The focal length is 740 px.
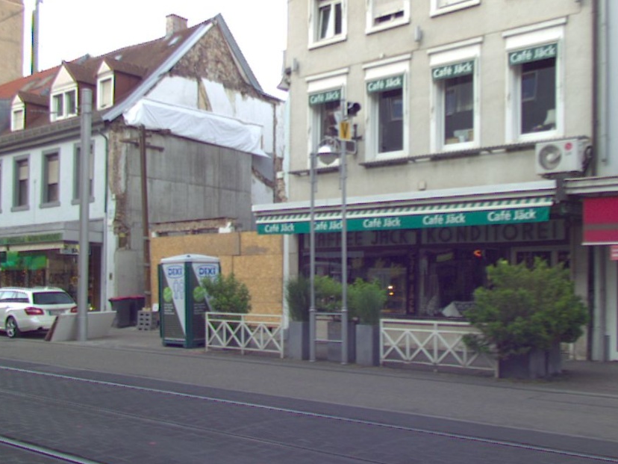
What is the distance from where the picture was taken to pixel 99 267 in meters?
27.9

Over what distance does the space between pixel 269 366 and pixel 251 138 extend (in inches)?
713

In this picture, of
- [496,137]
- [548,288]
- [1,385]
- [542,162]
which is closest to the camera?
[1,385]

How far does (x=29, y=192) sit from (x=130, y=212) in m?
6.01

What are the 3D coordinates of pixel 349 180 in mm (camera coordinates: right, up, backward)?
(1048, 1303, -19716)

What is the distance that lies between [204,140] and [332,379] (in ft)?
60.3

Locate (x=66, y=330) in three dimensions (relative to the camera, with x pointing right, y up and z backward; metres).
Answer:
(-6.93, -2.74, -20.95)

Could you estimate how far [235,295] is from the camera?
1832cm

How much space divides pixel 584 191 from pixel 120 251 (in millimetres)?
16965

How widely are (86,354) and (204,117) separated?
14.5m

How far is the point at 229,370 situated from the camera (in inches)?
549

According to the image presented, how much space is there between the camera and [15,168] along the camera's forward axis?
31.0 m

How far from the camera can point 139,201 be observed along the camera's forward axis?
88.5 ft

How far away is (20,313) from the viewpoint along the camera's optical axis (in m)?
21.7

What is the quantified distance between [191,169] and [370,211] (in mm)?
13347

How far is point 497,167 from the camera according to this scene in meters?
17.1

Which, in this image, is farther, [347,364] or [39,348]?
[39,348]

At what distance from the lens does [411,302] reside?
18346 mm

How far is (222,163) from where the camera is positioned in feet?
99.8

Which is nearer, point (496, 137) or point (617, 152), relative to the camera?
point (617, 152)

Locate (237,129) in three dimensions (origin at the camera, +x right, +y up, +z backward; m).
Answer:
(-3.01, 4.14, -31.19)

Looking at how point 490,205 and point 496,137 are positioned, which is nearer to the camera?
point 490,205

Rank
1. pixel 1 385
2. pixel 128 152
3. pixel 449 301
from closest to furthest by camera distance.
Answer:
1. pixel 1 385
2. pixel 449 301
3. pixel 128 152
